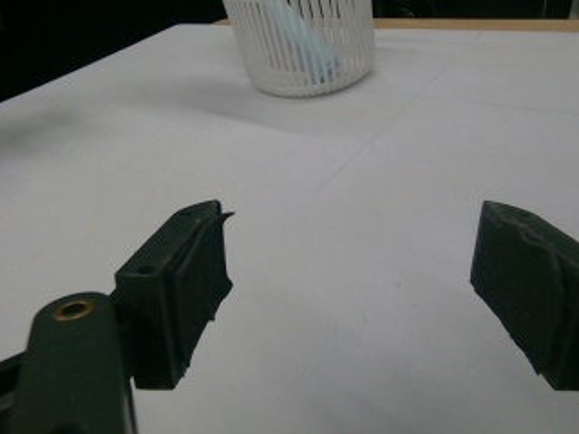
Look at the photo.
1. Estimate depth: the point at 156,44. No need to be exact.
~60 cm.
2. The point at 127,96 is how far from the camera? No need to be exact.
~45 cm.
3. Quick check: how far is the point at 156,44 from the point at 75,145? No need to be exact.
~30 cm.
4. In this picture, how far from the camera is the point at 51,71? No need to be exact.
~73 cm.
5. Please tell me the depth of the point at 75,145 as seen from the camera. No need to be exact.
~37 cm.
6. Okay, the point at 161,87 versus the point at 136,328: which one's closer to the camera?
The point at 136,328.
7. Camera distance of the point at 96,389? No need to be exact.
~5 cm.
